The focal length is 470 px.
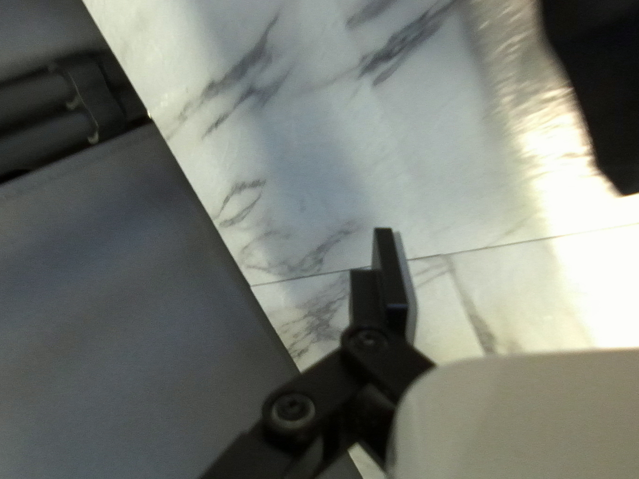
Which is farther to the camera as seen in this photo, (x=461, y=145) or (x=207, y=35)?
(x=207, y=35)

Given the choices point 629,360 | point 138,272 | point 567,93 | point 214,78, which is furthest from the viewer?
point 138,272

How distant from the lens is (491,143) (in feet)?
0.671

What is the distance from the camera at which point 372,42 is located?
0.211m

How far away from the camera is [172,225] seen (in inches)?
13.46

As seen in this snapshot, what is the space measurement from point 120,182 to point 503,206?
0.782ft

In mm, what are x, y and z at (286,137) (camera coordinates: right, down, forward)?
(-17, -54, 263)

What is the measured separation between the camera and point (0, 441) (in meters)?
0.255

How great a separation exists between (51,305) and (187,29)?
172mm

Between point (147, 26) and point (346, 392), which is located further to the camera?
point (147, 26)

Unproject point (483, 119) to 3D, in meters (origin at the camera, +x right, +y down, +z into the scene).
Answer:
(0.068, -0.049, 0.201)

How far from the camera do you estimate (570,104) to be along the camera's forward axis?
0.593 ft

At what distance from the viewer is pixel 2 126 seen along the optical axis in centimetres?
27.6

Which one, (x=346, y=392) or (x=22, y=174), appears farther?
(x=22, y=174)

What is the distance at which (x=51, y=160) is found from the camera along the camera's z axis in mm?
302

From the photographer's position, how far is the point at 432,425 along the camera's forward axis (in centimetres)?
7.1

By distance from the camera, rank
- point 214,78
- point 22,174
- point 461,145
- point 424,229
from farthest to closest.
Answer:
point 22,174 → point 214,78 → point 424,229 → point 461,145

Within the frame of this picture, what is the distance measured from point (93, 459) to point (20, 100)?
0.686 feet

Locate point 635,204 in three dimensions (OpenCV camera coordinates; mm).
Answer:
(122, -13, 185)

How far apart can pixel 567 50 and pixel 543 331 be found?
13.7 cm

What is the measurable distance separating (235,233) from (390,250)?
0.685ft

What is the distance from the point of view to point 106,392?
294mm

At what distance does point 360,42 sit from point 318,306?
6.58 inches
